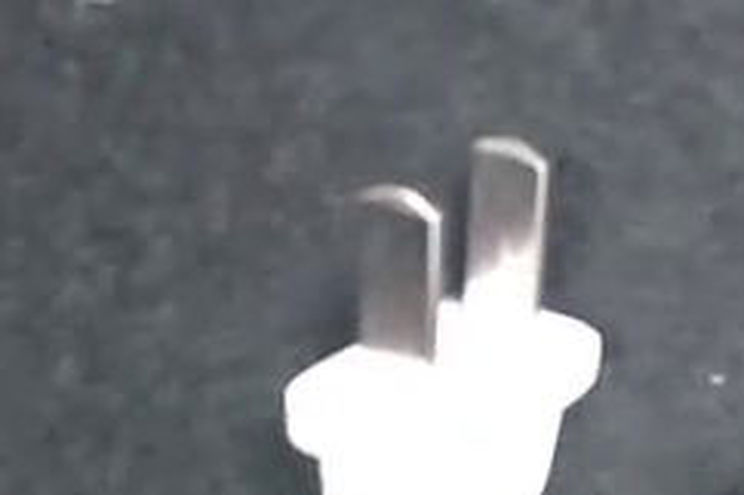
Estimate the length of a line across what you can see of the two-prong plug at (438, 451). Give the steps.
Actual size ≈ 2.2 cm
Edges: (283, 394), (543, 490)
Size in pixels = √((543 - 283)² + (490 - 394)²) = 277 px
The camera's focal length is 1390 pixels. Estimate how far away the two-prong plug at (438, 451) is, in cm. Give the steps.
Depth = focal length × actual size / size in pixels = 1390 × 2.2 / 277 = 11.0 cm
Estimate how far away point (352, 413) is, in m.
0.11
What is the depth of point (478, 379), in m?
0.11
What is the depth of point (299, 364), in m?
0.11
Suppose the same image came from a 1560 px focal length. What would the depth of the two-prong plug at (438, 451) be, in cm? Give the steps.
Depth = focal length × actual size / size in pixels = 1560 × 2.2 / 277 = 12.4 cm
